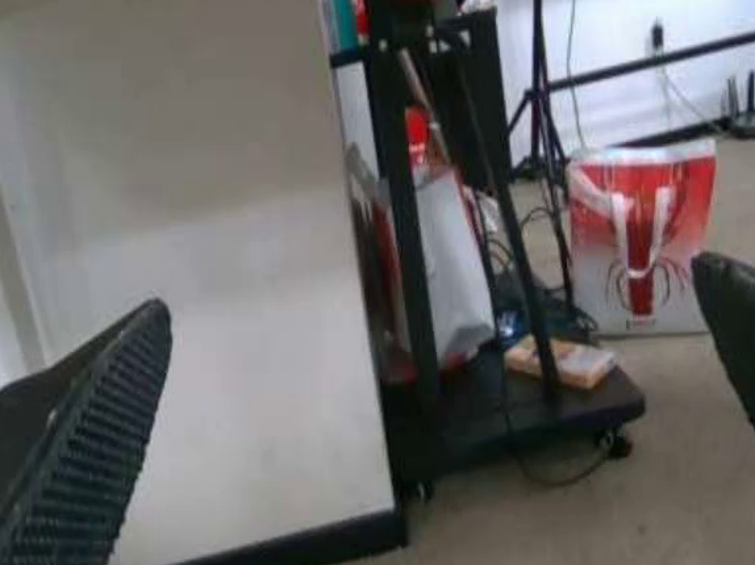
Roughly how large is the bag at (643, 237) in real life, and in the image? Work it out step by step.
Physical size: about 26.6 cm
Opposite edges: (571, 241), (703, 235)
Apparent size = sqrt((703 - 571)^2 + (241 - 235)^2) = 132 px
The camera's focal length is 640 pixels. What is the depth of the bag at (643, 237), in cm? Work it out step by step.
Depth = focal length * physical size / apparent size = 640 * 26.6 / 132 = 129.0 cm
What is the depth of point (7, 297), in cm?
81.8
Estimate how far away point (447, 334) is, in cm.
115.9
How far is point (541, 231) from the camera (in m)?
2.063
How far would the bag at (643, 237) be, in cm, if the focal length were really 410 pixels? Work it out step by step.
Depth = focal length * physical size / apparent size = 410 * 26.6 / 132 = 82.6 cm
